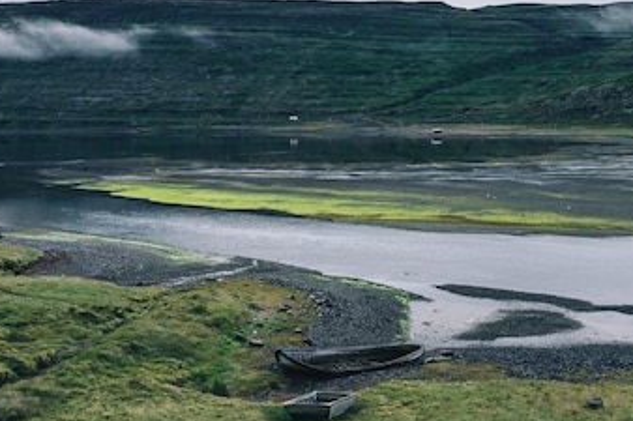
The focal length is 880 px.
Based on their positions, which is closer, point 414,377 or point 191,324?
point 414,377

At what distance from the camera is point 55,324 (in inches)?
1724

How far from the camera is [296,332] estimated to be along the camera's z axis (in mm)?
47124

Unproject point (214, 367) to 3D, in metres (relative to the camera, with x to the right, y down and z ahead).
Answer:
(-4.40, 6.87, 39.90)

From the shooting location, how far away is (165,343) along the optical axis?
4186 cm

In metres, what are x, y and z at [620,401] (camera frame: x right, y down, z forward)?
(10.94, 6.89, 31.17)

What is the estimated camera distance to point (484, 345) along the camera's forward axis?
43.8m

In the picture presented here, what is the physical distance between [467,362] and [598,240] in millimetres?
37588

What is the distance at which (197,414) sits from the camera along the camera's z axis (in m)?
32.1

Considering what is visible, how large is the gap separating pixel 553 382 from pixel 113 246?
161 ft

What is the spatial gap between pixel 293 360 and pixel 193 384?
170 inches

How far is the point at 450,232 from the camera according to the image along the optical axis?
79024 millimetres

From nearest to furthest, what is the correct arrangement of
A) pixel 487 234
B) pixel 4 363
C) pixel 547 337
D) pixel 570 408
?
1. pixel 570 408
2. pixel 4 363
3. pixel 547 337
4. pixel 487 234

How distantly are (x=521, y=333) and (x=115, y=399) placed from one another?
2156 cm

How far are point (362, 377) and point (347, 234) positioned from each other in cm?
4187

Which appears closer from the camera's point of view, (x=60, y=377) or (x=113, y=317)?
(x=60, y=377)

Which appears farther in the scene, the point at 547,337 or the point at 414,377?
the point at 547,337

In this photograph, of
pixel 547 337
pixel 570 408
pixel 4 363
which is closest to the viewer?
pixel 570 408

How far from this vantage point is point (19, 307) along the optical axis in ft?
154

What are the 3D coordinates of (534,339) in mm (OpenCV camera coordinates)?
(11155, 6617, 44475)

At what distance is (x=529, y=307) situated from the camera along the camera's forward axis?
51351 mm

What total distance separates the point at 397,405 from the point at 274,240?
4662 centimetres

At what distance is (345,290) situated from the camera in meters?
56.6
